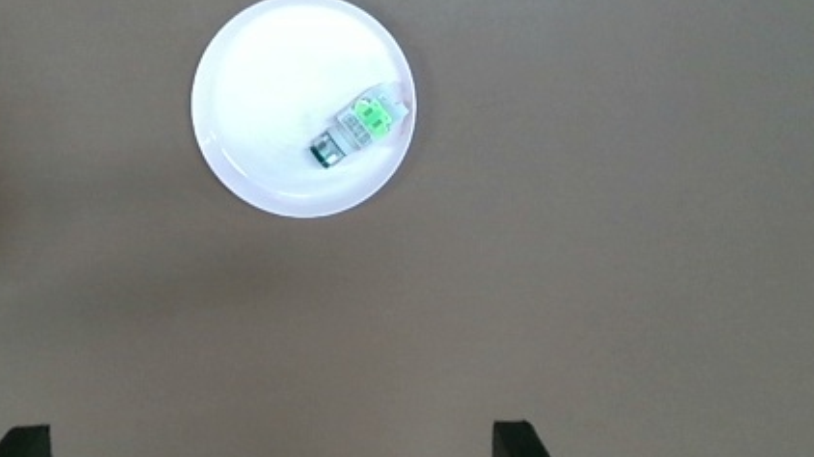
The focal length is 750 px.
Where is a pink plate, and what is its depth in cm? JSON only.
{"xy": [271, 112], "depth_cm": 62.1}
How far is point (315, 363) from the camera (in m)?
0.666
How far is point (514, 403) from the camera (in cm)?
66.8
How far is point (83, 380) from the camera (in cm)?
67.5
